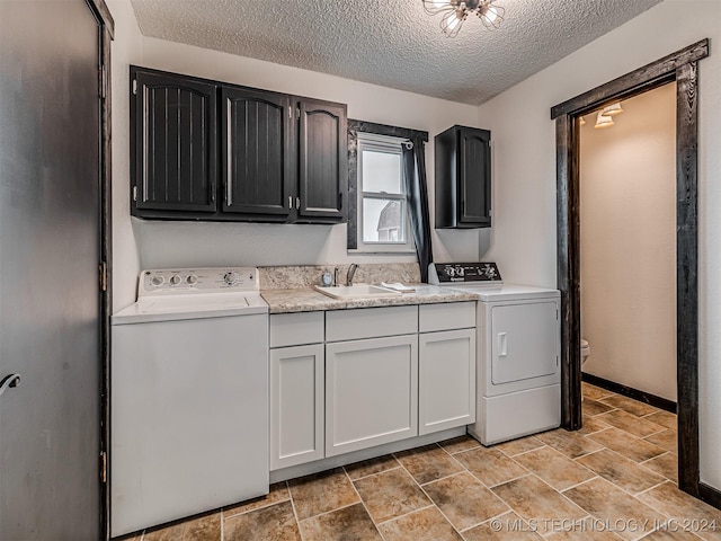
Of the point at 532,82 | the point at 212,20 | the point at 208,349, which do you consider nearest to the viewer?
the point at 208,349

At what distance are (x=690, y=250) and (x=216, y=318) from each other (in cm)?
228

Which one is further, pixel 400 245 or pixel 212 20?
pixel 400 245

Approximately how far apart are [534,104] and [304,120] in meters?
1.74

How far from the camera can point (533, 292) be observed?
233 cm

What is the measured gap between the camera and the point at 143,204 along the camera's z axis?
187 cm

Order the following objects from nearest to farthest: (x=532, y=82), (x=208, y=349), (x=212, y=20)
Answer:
(x=208, y=349) → (x=212, y=20) → (x=532, y=82)

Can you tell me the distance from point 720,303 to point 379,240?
6.64ft

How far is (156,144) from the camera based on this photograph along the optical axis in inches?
73.8

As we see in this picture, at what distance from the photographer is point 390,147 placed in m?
2.93

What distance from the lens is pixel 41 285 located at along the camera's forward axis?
101cm

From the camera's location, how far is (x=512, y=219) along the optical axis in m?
2.90

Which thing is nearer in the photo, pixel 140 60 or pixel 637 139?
pixel 140 60

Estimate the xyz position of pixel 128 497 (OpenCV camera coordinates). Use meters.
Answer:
(-0.98, 0.96, 1.50)

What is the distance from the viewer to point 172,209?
75.8 inches

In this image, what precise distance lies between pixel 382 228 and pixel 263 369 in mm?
1640

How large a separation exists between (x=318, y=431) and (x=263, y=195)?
1.37m

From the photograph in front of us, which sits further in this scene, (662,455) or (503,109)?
(503,109)

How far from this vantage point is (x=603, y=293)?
3.14m

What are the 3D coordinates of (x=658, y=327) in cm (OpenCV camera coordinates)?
(231, 44, 274)

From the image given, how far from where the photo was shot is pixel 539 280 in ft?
8.68

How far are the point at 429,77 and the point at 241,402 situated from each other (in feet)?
8.42

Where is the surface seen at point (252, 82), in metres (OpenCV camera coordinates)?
(-0.75, -1.31, 2.47)
